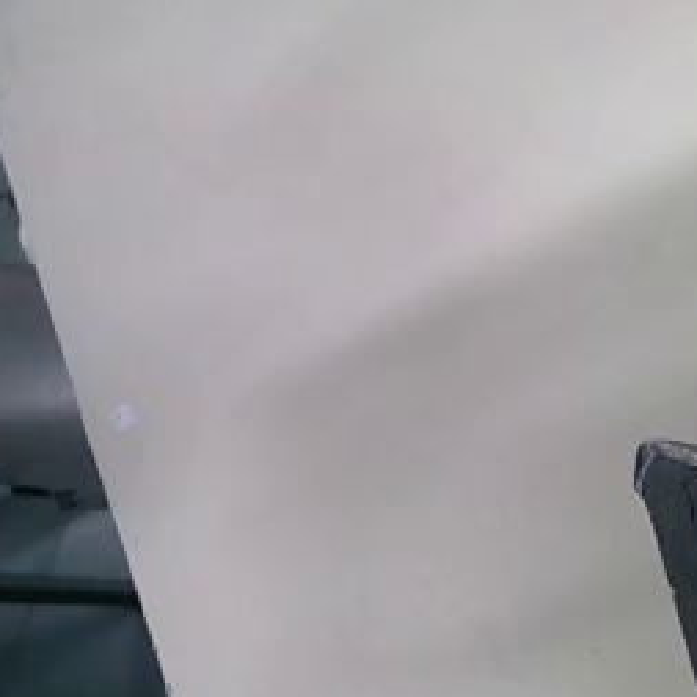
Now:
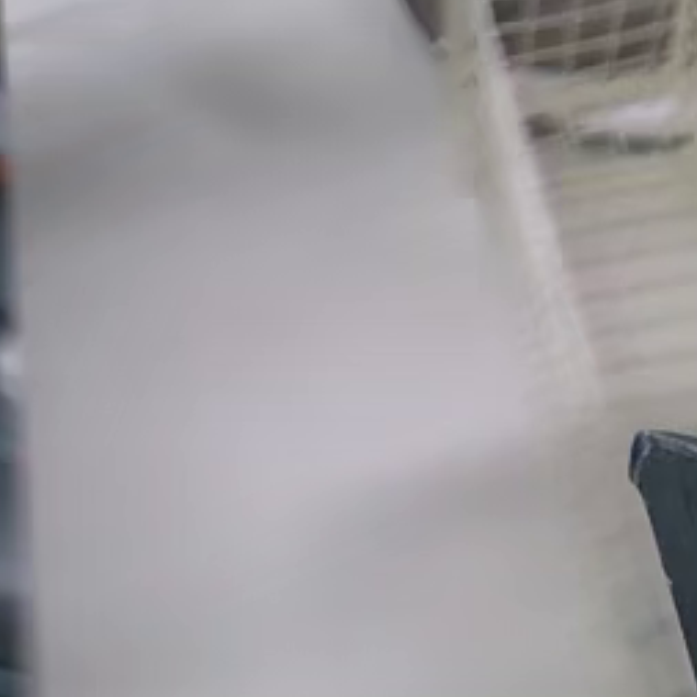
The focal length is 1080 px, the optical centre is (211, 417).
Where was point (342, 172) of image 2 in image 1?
out of view
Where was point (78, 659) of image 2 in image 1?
[107, 352]
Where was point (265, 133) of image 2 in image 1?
out of view
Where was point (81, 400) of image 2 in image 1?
[34, 38]
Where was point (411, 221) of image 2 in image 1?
out of view
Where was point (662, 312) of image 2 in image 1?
out of view
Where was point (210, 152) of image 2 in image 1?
out of view
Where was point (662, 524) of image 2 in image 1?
on the gripper
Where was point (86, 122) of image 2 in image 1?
out of view
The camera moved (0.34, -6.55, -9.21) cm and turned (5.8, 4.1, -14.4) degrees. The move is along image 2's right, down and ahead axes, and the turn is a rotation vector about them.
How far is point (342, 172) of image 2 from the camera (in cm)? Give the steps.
In image 1: out of view, so can't triangulate
Depth by eye ≈ 36.2 cm
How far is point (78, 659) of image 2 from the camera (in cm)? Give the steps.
In image 1: (107, 352)
Lens distortion: small
Corrected for the turn = (107, 352) rotated by (-5.8, -4.1, 14.4) degrees = (35, 427)
Parallax in y = 427 - 659 = -232 px
Pixels from centre = 427 - 417 = 10 px
Depth = (focal length · move down - pixels from centre · move ahead) / parallax = (1080 · (-6.55) - 10 · (-9.21)) / (-232) = (-7074 - (-92.1)) / (-232) = -6981.9 / (-232) = 30.1 cm
